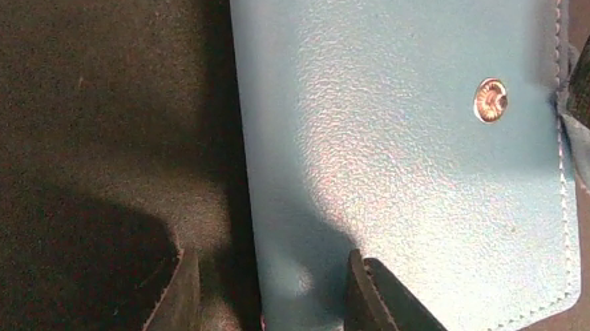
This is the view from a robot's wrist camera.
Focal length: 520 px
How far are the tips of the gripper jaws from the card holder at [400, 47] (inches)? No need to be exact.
2 inches

